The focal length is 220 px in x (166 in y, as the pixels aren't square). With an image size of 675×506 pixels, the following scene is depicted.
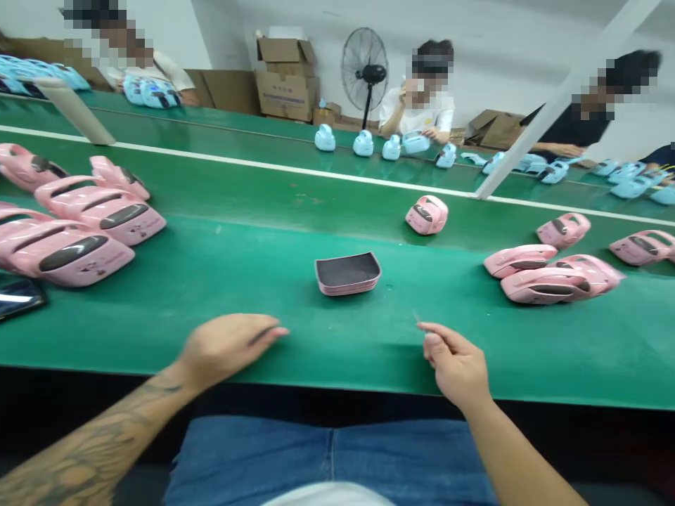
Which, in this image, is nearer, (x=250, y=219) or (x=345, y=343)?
(x=345, y=343)

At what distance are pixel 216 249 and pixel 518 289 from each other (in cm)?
62.1

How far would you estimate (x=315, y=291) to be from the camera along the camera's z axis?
0.424 m

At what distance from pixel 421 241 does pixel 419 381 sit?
42.7cm

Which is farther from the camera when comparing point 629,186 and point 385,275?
point 629,186

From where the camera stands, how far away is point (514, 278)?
413 mm

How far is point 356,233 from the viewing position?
1.840 ft

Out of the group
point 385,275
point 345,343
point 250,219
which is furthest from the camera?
point 250,219

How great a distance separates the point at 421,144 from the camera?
921 mm

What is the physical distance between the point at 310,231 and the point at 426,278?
0.309 metres

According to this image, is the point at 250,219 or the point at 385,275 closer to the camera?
the point at 385,275

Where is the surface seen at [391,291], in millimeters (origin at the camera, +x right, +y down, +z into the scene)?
(110, 103, 434)

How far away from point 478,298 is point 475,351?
20.0cm

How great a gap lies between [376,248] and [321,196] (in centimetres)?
31.5

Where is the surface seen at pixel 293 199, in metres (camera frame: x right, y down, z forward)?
(-0.127, -0.213, 0.681)

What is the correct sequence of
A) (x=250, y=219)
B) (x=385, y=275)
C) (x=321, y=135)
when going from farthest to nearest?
1. (x=321, y=135)
2. (x=250, y=219)
3. (x=385, y=275)

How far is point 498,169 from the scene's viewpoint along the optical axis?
66.6cm

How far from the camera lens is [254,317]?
1.033ft

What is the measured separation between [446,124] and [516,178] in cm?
52.3

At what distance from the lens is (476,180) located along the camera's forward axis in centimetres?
101.2

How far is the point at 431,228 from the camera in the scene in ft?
1.809

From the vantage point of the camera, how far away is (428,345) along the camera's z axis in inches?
11.30

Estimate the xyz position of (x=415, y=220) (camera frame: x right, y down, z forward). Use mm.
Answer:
(209, -117, 567)
